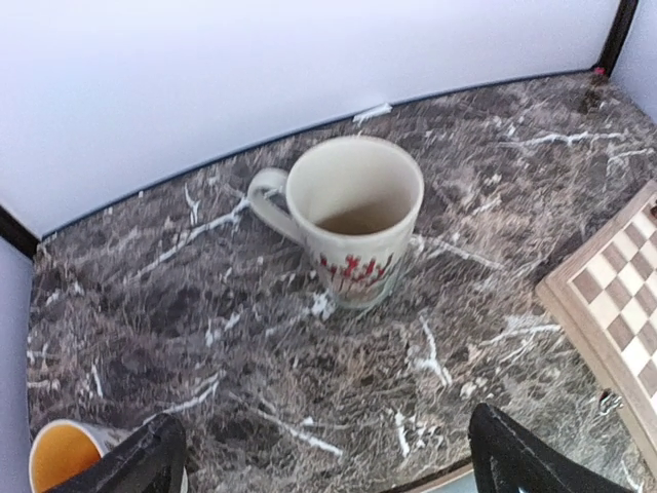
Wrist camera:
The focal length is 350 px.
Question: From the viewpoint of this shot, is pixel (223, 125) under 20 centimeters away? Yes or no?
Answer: No

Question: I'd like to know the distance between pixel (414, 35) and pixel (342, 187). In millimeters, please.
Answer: 300 millimeters

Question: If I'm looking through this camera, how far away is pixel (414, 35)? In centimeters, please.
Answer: 41.7 centimeters

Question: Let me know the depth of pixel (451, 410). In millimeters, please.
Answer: 271 millimeters

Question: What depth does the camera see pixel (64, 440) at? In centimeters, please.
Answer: 18.8 centimeters

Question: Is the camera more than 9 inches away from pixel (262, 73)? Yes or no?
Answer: Yes

